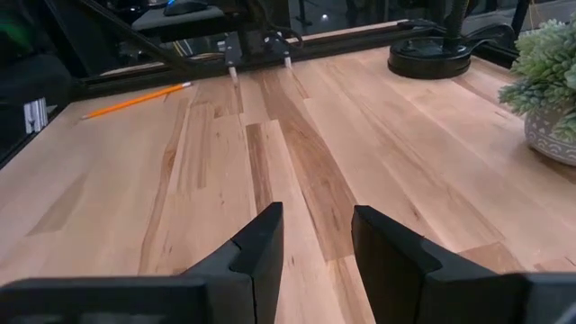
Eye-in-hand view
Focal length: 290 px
please estimate depth for the lone pencil located at [136, 101]
I need it in cm. -> 50.1 centimetres
With the point at [179, 130] as zero, what's the depth of the point at [384, 63] (cm)? -> 12.3 centimetres
Along the optical axis, what's the offset from the point at [508, 256] to the point at [229, 194] (cm)? -> 8.5 centimetres
The point at [305, 58] is how far from the camera (cm)? -> 58.4 centimetres
Depth reading at the point at [70, 200] (cm)? -> 30.3 centimetres
How far off is the point at [425, 33] from whoever took this picture (cm)? -> 59.5 centimetres
How far from the lone pencil located at [136, 101] is the point at [70, 200] (cm)? -> 24.9 centimetres
